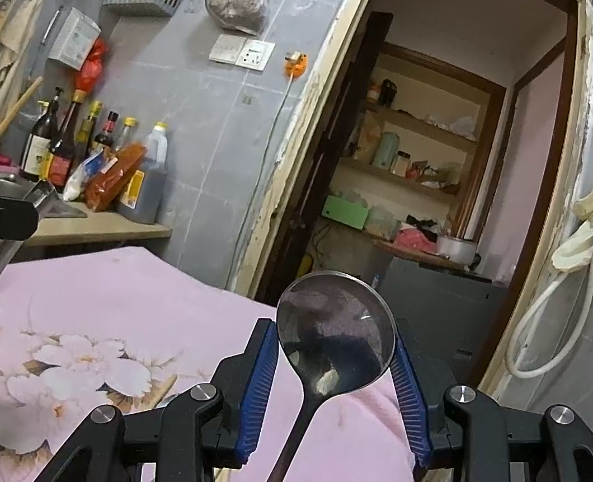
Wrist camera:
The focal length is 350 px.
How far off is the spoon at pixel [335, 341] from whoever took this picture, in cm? 10.5 cm.
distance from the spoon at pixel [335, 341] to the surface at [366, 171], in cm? 207.7 cm.
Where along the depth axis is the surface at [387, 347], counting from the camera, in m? 0.101 m.
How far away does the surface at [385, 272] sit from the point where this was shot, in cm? 114.0 cm.
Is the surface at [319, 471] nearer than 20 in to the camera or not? Yep.
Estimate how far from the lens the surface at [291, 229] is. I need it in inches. 62.7 in.
